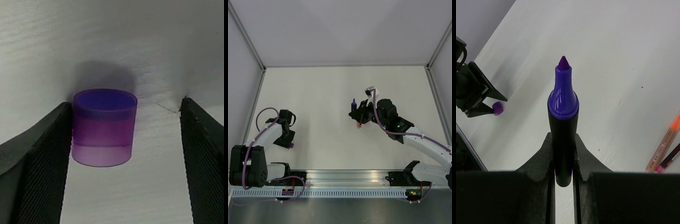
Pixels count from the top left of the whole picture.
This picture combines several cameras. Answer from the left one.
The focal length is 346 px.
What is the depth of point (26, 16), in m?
0.128
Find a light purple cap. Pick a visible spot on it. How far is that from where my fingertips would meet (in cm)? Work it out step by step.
Where the fingertips would meet: at (124, 107), depth ≈ 14.9 cm
Light purple cap: at (103, 128), depth ≈ 13.6 cm
Forward = object depth - fingertip depth = 13.6 - 14.9 = -1.3 cm
Right of the fingertips ≈ -0.8 cm
Down from the fingertips ≈ 0.7 cm
Distance = √(forward² + right² + down²) = √((-1.3)² + (-0.8)² + 0.7²) = 1.7 cm
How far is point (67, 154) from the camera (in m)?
0.130
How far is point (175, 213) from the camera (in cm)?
18.9
